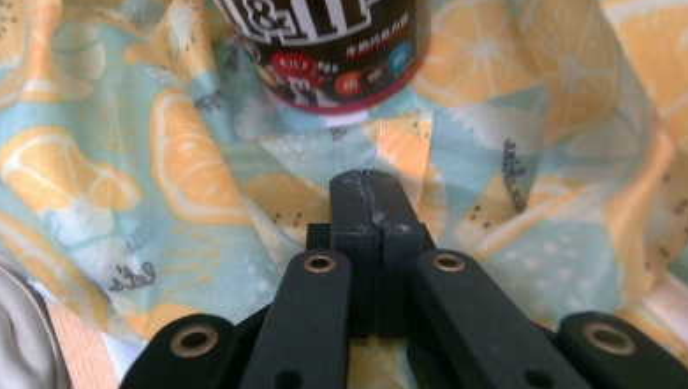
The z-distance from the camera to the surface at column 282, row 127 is 13.2 centimeters.
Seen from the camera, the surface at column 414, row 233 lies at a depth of 7.8 centimeters.
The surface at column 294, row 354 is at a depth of 5.1 centimeters.
